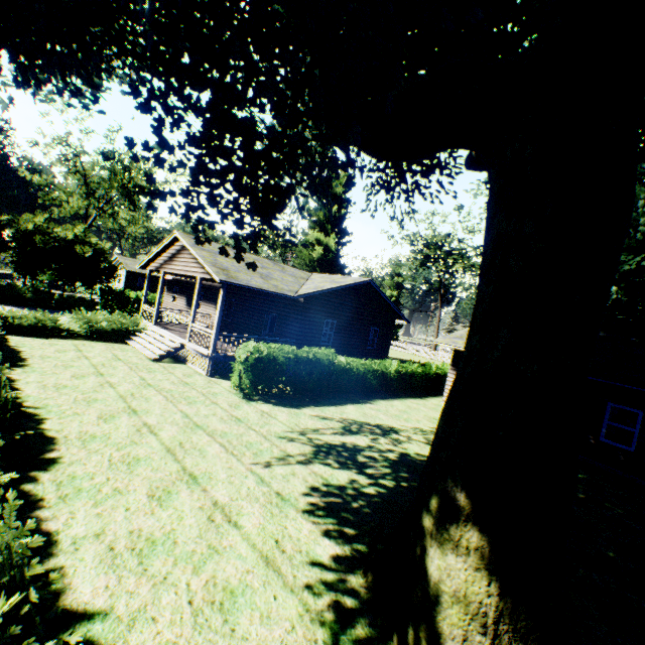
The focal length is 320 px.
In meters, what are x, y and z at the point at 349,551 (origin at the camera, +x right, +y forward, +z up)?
(0.47, 5.62, -4.00)

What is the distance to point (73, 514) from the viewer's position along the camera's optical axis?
17.1 feet

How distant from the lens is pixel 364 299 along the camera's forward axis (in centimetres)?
2236

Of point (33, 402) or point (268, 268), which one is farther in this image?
point (268, 268)

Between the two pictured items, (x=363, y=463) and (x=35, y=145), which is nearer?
(x=363, y=463)

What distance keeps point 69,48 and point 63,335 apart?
17.8m

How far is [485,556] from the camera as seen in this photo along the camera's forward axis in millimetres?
3518

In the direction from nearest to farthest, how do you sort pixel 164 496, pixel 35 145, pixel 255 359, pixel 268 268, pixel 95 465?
pixel 164 496 → pixel 95 465 → pixel 255 359 → pixel 268 268 → pixel 35 145

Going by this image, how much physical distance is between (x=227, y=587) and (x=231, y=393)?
29.6ft

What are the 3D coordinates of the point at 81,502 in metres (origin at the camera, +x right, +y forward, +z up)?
(-4.13, 5.52, -3.08)

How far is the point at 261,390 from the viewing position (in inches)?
513

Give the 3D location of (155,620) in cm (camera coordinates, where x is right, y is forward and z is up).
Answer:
(-200, 386, -357)

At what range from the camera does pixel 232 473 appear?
735 cm

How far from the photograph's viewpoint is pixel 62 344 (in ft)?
51.2

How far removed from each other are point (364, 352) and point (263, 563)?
18.9 meters

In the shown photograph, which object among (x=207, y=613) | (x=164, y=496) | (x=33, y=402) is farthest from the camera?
(x=33, y=402)

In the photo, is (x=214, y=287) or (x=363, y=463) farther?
(x=214, y=287)

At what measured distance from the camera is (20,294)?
82.1 feet

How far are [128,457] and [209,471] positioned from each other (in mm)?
1800

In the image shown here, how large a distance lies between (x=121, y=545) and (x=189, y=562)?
3.51 ft

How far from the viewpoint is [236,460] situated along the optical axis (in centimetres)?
796

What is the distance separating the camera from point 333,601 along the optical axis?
15.1ft

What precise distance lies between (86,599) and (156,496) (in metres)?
2.13
